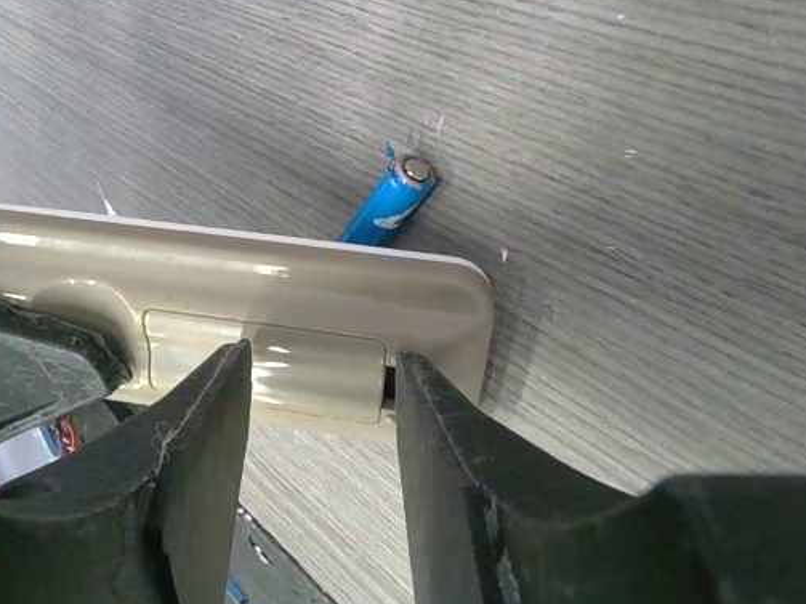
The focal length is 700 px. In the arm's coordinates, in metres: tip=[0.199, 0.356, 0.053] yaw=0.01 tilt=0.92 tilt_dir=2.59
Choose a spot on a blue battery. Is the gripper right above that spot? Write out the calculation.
Blue battery: at (391, 201)
Where the gripper would land: (326, 364)
Error right in the picture ≈ -0.009 m (measured in the arm's xy plane; from this camera angle, the point appears right of the landing spot)
Error up in the picture ≈ 0.028 m
Picture right, in the arm's axes = (cos(yaw), sin(yaw)) = (cos(0.01), sin(0.01)) = (1.000, 0.010)
Picture up, in the arm's axes = (-sin(yaw), cos(yaw)) = (-0.010, 1.000)
Move = error right × picture right + error up × picture up = -0.009 × (1.000, 0.010) + 0.028 × (-0.010, 1.000) = (-0.009, 0.028) m
Target = tip + move = (0.199, 0.356) + (-0.009, 0.028) = (0.190, 0.384) m
Length of the move = √((-0.009)² + 0.028²) = 0.029 m
Lined up (within 0.02 m)? 0.029 ≥ 0.02, so no
